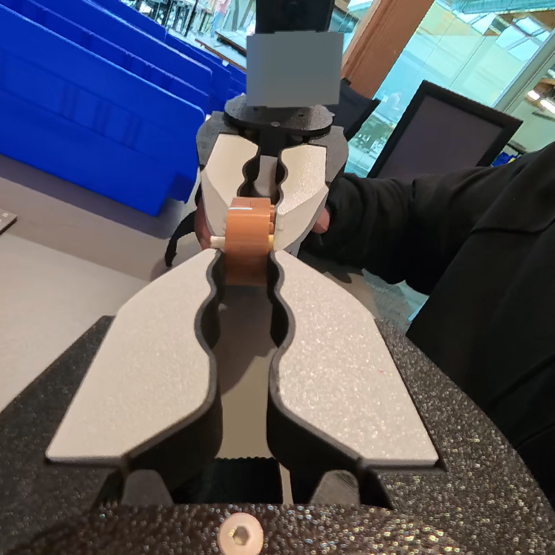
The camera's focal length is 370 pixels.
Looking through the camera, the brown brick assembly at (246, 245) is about 13.3 cm away.
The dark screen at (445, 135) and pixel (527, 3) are 431.3 cm apart.
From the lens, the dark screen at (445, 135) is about 89.4 cm away.
